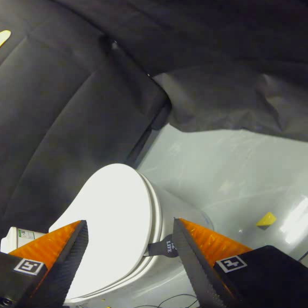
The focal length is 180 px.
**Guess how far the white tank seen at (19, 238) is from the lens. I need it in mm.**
Roughly 405 millimetres.

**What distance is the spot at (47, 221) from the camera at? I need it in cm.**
About 84.0 centimetres.

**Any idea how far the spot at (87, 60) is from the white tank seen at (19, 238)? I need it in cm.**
Around 82.2 centimetres, point to point.

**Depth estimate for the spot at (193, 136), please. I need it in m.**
About 0.891 metres from the camera.

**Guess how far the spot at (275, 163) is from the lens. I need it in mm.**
It's 574 millimetres away.

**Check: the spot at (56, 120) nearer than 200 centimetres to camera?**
Yes

